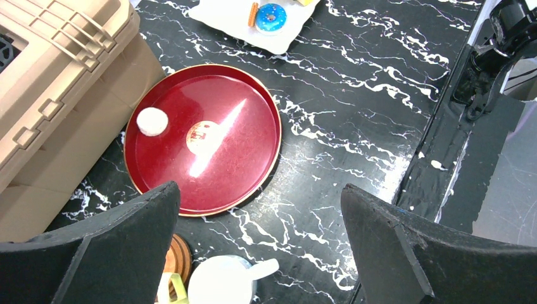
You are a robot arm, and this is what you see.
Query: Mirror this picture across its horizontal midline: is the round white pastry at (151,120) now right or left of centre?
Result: left
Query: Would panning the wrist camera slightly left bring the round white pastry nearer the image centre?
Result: yes
